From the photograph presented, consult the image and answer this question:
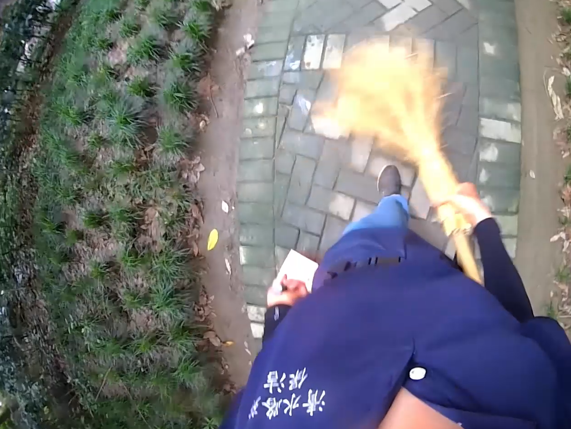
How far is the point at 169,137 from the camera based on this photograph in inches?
63.75

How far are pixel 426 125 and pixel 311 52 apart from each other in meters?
1.068

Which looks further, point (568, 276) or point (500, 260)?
point (568, 276)

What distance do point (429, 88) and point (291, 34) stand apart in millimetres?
1120

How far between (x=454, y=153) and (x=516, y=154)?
0.348 meters

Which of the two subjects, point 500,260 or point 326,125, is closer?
point 500,260

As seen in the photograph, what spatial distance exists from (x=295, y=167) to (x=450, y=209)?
104.9 cm

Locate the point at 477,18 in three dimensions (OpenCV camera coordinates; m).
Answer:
(1.004, -1.194, 1.044)

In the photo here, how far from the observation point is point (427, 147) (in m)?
0.640

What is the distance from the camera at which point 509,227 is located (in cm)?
104.5

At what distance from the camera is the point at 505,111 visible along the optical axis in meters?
0.997

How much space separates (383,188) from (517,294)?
960mm

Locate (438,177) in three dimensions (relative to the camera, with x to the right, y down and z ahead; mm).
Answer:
(351, -89, 578)

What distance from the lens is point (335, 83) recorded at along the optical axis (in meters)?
1.365

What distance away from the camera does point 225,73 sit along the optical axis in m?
1.807

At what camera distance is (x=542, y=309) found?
3.439 feet

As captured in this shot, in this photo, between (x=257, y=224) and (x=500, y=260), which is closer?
(x=500, y=260)

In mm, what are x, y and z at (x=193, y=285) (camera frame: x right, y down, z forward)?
(-641, 460, 1780)

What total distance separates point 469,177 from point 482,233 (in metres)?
0.850

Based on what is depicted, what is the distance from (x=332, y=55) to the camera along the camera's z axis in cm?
138.6

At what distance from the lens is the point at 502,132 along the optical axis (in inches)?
39.74
